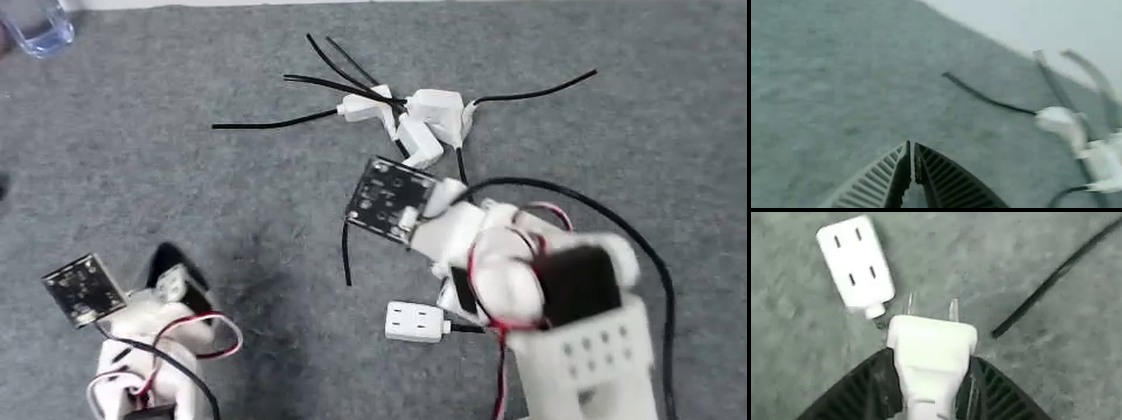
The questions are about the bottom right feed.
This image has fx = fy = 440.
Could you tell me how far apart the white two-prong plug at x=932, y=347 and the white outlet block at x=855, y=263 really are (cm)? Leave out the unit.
12.9
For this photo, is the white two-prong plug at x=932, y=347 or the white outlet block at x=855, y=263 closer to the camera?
white two-prong plug
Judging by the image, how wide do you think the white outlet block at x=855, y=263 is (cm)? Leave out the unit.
3.1
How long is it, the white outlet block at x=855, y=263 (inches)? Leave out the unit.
2.3
